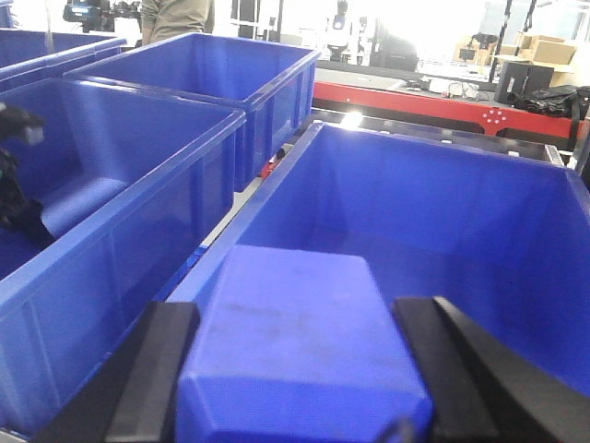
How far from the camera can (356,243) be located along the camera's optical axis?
2.259 feet

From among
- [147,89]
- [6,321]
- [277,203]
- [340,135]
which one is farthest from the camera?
[147,89]

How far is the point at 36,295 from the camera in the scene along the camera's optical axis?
1.147 feet

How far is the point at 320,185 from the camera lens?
2.240 ft

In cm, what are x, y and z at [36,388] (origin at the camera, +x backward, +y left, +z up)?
(-38.0, 21.4, -15.1)

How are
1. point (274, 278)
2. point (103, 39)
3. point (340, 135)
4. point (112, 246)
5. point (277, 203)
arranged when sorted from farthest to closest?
point (103, 39), point (340, 135), point (277, 203), point (112, 246), point (274, 278)

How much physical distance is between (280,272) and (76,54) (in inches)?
32.03

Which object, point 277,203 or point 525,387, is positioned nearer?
point 525,387

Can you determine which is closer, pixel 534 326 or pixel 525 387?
pixel 525 387

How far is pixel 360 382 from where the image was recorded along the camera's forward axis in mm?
73

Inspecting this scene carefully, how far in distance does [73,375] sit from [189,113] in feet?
1.373

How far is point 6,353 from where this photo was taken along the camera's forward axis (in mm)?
339

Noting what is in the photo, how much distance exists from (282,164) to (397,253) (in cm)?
24.6

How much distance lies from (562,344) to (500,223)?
0.206m

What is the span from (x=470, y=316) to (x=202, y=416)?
0.566 metres

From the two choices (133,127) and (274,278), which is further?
(133,127)

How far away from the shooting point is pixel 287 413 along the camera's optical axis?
7.1 cm

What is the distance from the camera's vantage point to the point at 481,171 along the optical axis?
2.015ft

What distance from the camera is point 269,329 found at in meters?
0.084

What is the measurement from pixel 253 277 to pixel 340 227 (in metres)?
0.617

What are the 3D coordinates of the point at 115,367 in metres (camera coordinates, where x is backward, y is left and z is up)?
(-0.084, 0.033, -0.030)

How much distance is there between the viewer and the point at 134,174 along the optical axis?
2.603 feet

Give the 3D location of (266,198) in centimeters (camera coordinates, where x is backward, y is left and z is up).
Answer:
(-46.0, 2.9, 0.6)
